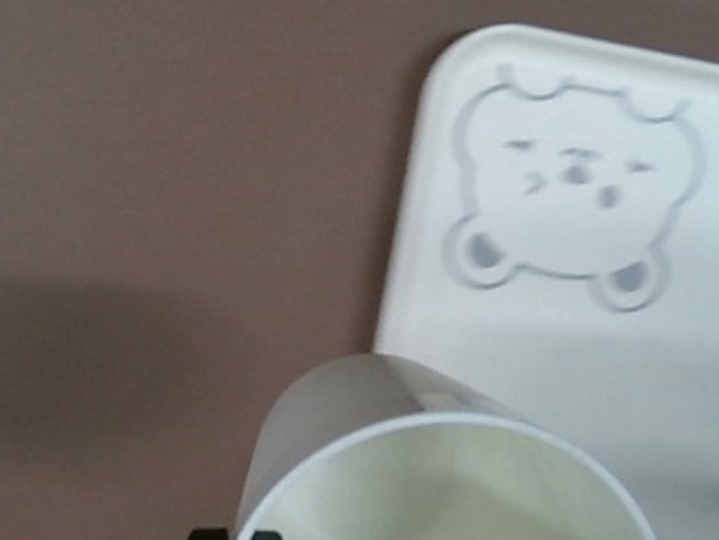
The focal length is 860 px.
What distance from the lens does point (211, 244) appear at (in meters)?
0.340

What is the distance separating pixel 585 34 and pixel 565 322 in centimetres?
11.6

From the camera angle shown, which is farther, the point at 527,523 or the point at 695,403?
the point at 695,403

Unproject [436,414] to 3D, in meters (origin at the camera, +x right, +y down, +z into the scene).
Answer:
(0.012, 0.024, 0.140)

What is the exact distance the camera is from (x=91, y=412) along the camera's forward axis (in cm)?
34.0

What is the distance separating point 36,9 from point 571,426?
0.893ft

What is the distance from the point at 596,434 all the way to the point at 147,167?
21.5cm

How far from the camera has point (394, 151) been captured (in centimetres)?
34.7

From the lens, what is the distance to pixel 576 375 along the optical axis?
1.191ft

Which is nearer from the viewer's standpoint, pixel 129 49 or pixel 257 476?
pixel 257 476

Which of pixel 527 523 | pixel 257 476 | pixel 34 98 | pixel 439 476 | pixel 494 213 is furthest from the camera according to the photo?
pixel 494 213

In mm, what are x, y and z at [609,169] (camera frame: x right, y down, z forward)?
(100, -41, 356)

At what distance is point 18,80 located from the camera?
0.323m

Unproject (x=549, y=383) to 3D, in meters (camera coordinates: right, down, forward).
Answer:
(0.078, 0.047, 0.361)

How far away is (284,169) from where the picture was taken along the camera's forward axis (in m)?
0.341

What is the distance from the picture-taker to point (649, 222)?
36.1 centimetres

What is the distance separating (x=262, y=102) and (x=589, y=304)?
0.514ft

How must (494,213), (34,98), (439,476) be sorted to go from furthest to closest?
1. (494,213)
2. (34,98)
3. (439,476)

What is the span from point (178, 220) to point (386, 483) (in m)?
0.164

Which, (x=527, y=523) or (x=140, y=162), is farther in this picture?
(x=140, y=162)

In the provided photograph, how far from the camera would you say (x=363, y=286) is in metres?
0.351

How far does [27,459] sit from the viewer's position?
1.111 feet

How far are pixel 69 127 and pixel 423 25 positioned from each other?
0.475ft
